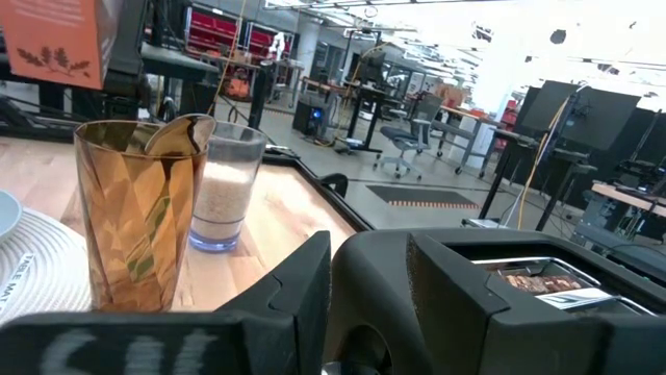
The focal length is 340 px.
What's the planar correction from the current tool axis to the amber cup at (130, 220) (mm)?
158 millimetres to the left; 49 millimetres down.
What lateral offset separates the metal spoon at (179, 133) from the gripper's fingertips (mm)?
130 millimetres to the left.
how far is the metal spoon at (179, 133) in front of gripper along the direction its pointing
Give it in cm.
About 15.6 centimetres.
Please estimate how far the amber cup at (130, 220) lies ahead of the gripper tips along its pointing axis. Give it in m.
About 0.119 metres.
